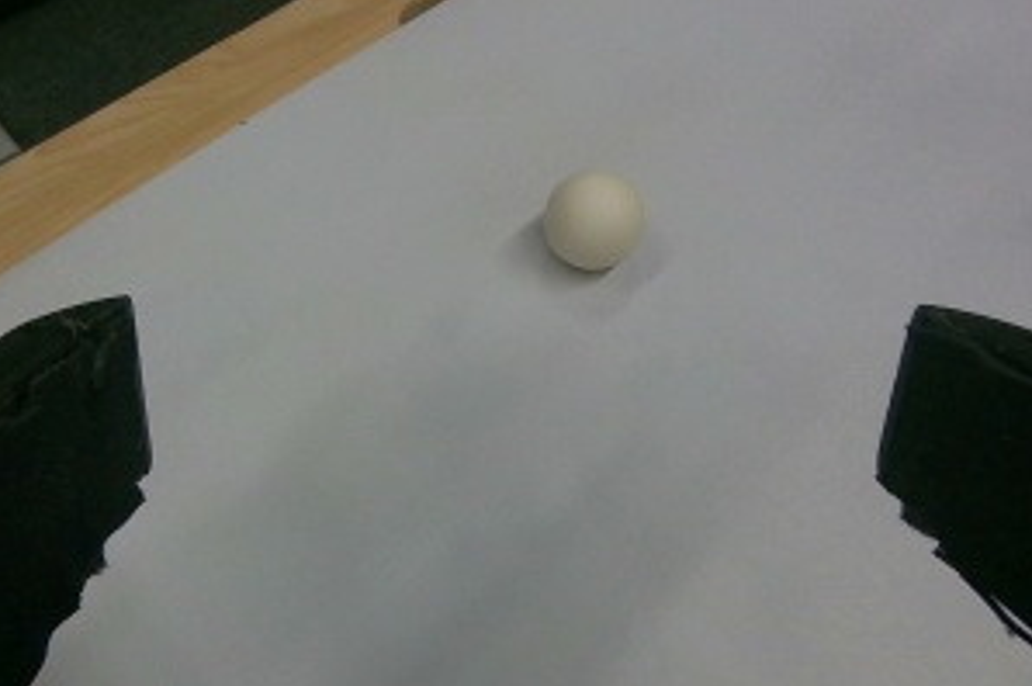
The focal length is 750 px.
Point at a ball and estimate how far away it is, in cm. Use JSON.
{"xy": [593, 206], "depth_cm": 29.1}
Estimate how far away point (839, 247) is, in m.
0.315
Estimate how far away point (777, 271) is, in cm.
31.0
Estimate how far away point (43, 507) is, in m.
0.070
